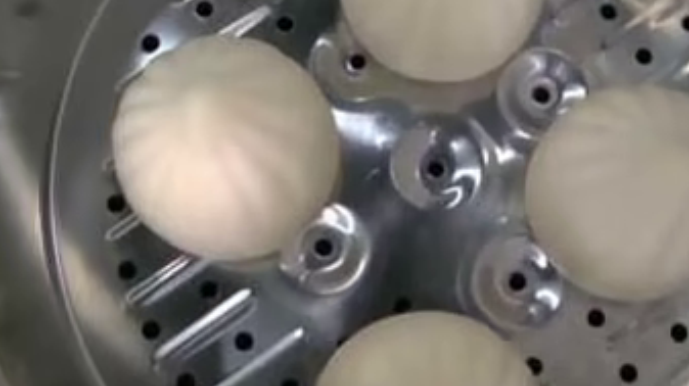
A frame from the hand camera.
| the smooth cream-white baozi at pixel (223, 125) span across | 7 cm. |
| depth reading for the smooth cream-white baozi at pixel (223, 125) | 21 cm. |
